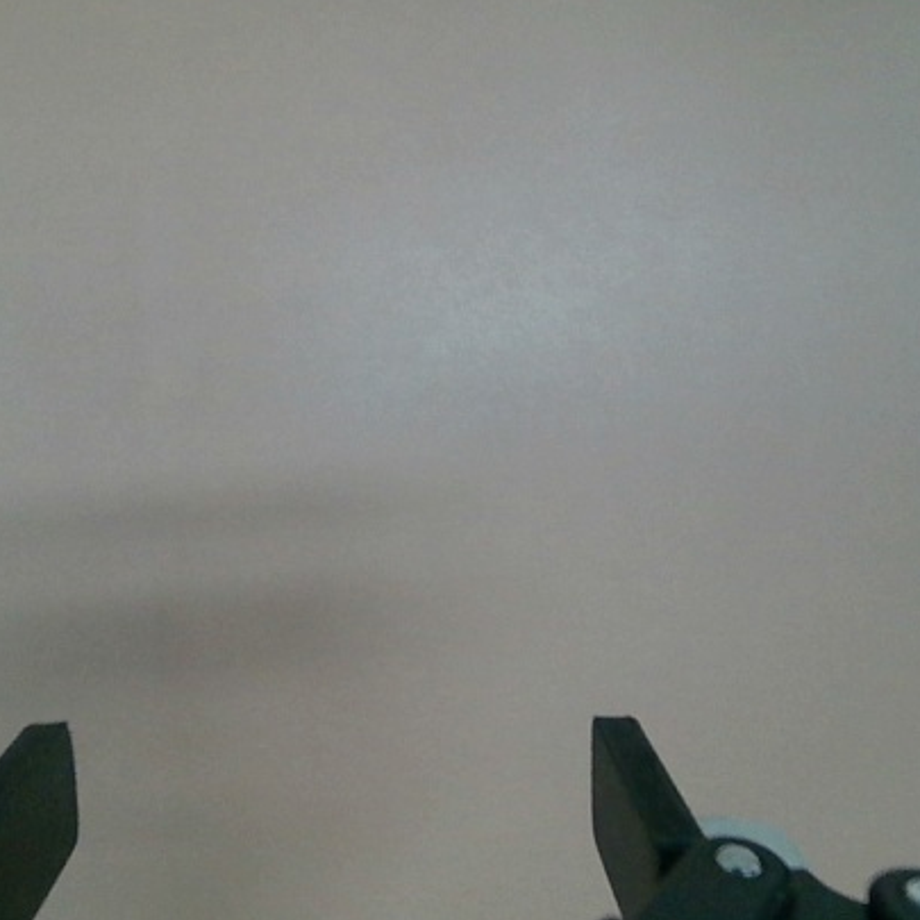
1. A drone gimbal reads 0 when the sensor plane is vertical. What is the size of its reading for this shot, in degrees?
about 83°
